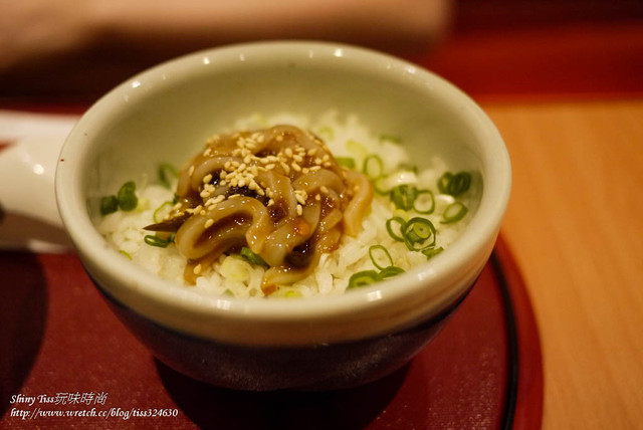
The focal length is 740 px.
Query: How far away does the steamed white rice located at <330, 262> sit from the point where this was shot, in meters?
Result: 0.191
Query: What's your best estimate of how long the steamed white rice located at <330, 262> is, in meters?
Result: 0.090
